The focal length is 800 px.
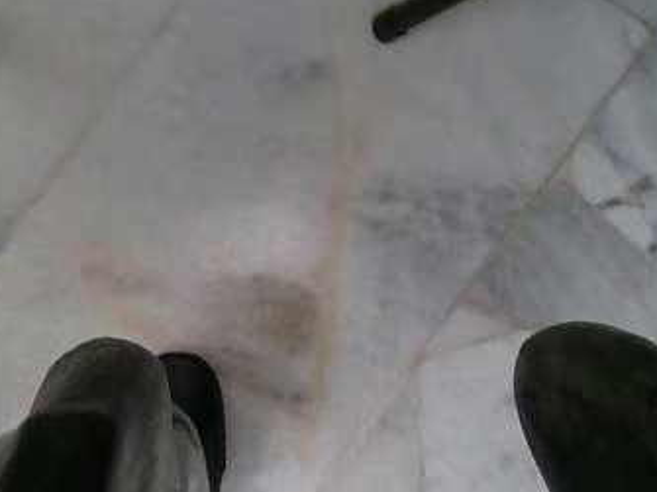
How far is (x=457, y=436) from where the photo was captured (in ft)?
2.079

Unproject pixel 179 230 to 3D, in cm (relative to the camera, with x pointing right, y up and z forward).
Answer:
(-12.0, 1.3, 62.9)

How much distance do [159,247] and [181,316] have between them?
0.058 m

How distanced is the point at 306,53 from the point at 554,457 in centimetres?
58.3

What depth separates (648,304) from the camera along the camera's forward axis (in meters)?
0.657

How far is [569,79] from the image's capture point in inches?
26.16

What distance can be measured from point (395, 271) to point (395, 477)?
164mm

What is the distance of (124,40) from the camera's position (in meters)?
0.638

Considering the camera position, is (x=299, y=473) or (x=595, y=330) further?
(x=299, y=473)

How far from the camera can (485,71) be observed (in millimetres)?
658

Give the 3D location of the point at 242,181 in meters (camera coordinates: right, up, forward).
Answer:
(-0.070, 0.051, 0.636)

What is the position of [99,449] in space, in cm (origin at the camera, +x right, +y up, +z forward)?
(-2.1, -1.8, 6.8)

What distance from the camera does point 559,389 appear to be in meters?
0.092

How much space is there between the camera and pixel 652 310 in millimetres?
657

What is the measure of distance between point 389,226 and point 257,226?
0.342 feet

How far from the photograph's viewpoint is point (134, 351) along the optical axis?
0.330ft

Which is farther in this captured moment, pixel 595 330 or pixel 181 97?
pixel 181 97

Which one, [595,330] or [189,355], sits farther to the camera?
[189,355]

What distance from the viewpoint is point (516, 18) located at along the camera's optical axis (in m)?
0.663

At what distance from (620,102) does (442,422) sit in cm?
28.9

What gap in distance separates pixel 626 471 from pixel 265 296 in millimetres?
560
